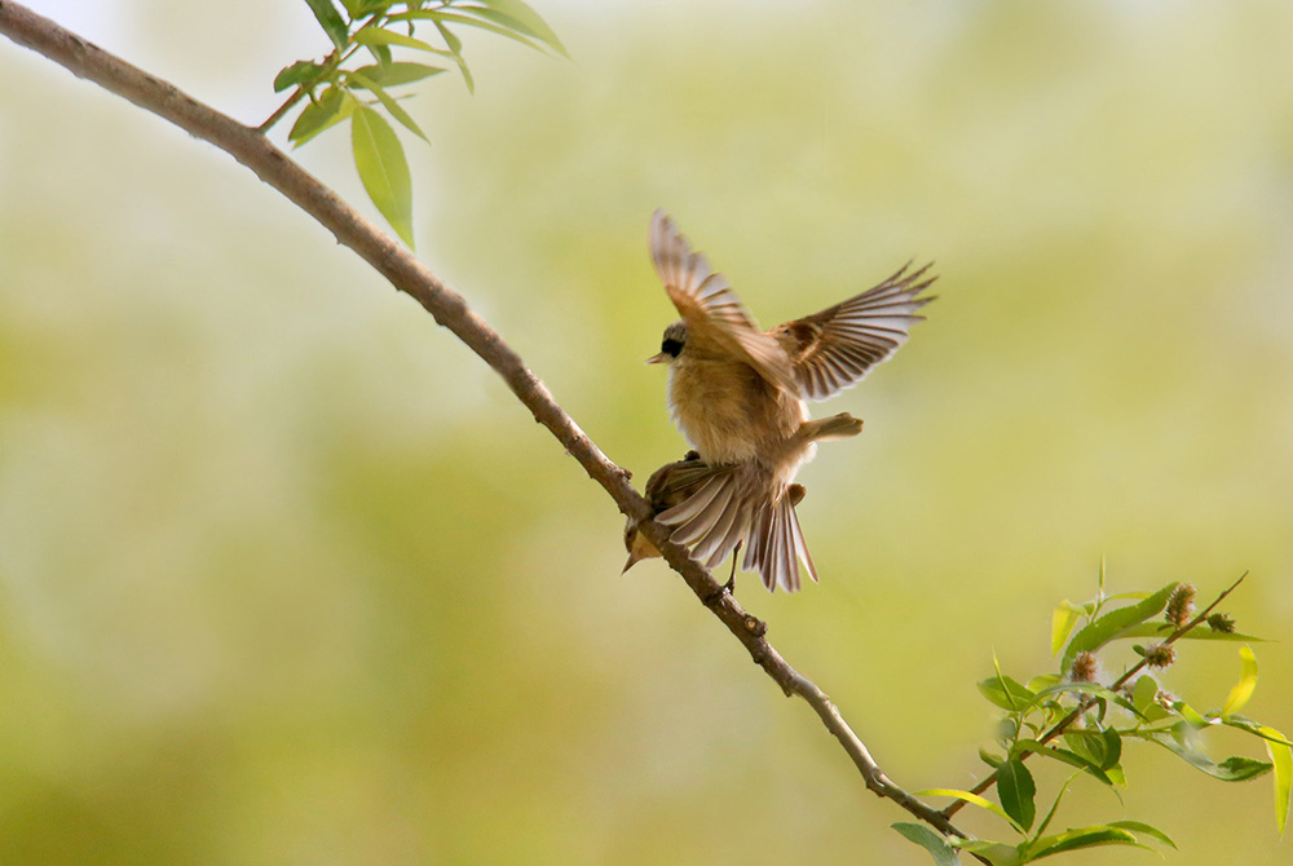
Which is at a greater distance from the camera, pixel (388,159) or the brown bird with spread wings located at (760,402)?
The brown bird with spread wings located at (760,402).

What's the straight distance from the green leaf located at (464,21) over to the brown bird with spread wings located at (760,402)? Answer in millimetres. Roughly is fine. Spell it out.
One hundred ninety-one millimetres.

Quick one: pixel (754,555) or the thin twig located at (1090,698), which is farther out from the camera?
Pixel (754,555).

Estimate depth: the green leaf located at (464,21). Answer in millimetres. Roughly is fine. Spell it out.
Four hundred three millimetres.

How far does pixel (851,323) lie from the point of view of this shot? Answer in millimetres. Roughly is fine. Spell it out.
Five hundred thirty-two millimetres.

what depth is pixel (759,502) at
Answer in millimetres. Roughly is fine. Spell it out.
Five hundred twenty-seven millimetres.

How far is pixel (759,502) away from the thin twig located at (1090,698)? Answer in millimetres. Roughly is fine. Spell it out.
One hundred sixty-four millimetres.

